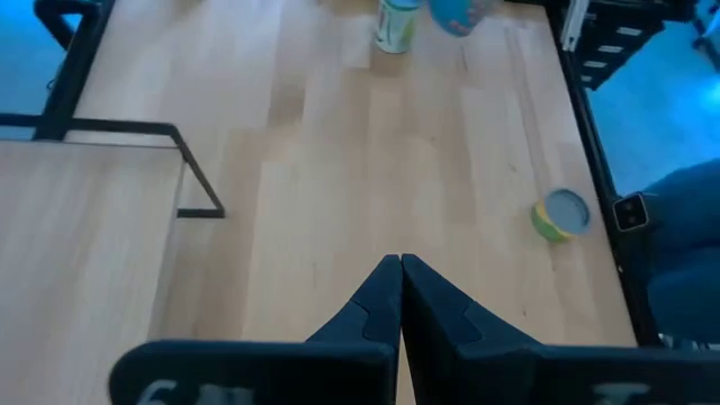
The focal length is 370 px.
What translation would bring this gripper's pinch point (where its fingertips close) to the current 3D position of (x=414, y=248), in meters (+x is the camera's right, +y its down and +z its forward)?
(0.054, 0.033, 0.344)

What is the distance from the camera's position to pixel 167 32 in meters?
0.53

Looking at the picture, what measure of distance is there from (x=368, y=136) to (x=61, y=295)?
0.37 m

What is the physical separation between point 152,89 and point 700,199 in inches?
27.65

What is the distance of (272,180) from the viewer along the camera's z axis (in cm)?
46.3

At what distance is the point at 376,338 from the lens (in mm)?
59

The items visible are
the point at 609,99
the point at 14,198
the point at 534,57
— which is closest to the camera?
the point at 14,198

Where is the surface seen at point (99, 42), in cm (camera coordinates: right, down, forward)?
(-37.2, -23.2, 50.8)

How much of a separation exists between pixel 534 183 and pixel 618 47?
476mm

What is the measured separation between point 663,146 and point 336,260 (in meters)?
1.87

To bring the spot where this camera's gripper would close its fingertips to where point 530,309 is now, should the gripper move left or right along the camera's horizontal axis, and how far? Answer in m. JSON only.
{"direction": "right", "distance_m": 0.194}

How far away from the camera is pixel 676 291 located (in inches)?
17.02

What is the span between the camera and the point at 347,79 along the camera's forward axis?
21.40 inches

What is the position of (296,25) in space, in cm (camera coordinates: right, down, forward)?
(-10.6, -28.7, 57.3)

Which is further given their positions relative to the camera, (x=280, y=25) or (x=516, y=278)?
(x=280, y=25)

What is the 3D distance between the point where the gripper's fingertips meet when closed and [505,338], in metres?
0.05

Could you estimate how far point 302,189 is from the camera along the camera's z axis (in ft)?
1.52

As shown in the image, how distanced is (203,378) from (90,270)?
0.29 metres

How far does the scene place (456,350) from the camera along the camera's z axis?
0.190 feet

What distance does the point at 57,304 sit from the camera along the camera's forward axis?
247 millimetres

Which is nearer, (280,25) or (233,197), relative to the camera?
(233,197)

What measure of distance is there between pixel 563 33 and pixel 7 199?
784mm

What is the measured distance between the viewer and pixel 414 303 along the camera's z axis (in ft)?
0.27

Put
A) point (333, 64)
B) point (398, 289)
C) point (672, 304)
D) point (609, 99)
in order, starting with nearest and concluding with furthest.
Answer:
1. point (398, 289)
2. point (672, 304)
3. point (333, 64)
4. point (609, 99)

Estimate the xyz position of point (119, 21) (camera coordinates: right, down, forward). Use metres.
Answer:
(-0.358, -0.271, 0.529)

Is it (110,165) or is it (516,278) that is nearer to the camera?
(110,165)

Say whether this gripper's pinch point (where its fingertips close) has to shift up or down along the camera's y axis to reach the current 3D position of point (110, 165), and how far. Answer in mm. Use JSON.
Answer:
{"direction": "up", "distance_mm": 52}
